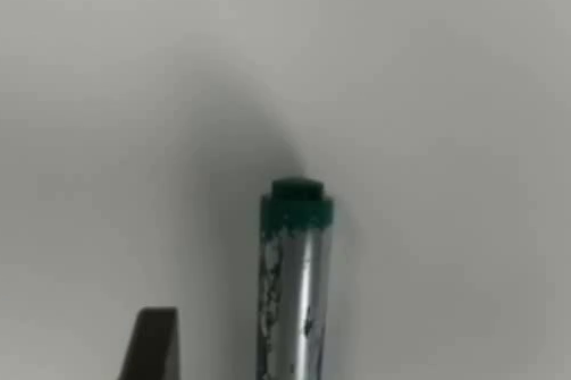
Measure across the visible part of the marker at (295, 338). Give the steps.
Actual span ~ 1.8 cm
Edge pixels: (257, 336), (324, 341)
Apparent span = sqrt((324 - 257)**2 + (341 - 336)**2) = 67 px
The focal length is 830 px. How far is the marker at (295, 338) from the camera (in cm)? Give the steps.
Depth = focal length * actual span / apparent span = 830 * 1.8 / 67 = 22.3 cm
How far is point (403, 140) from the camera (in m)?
0.23
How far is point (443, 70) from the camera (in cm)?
22.8
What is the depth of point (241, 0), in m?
0.23
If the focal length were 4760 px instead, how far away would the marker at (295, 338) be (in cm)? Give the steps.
Depth = focal length * actual span / apparent span = 4760 * 1.8 / 67 = 127.9 cm
